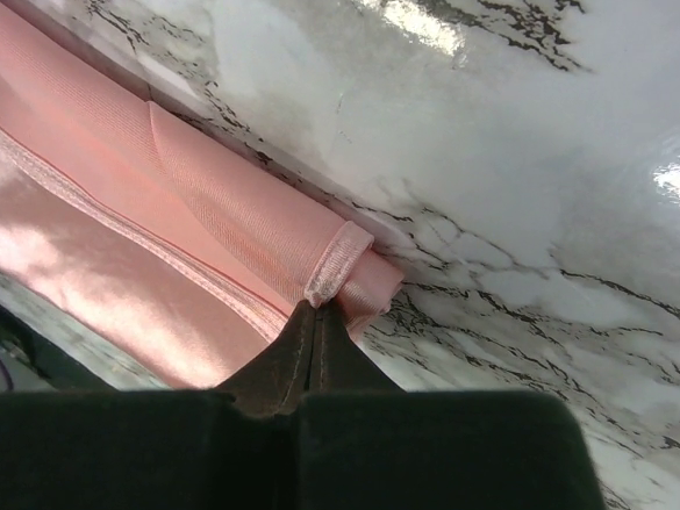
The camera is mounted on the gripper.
am i right that pixel <484, 158> is further from camera than pixel <229, 242>
Options: Yes | No
No
How much distance separates the camera from pixel <558, 135>?
Options: 3.4 in | 6.6 in | 1.7 in | 13.0 in
3.4 in
If I'm looking through this camera, how far away is pixel <306, 72>?
Options: 7.5 in | 4.0 in
4.0 in
Can you measure pixel <599, 138> to pixel <558, 135>?
0.3 in
Would you say pixel <123, 98> or pixel <106, 359> is farther from the camera?
Options: pixel <106, 359> | pixel <123, 98>
pixel <106, 359>
How far are pixel <106, 359> and pixel <229, 242> from each other?
Options: 9.8 in | 4.9 in | 6.9 in
9.8 in
Estimate, in the real 3D scene, the distance from pixel <484, 158> to pixel <306, 72>.
Options: 0.9 in | 1.7 in
1.7 in
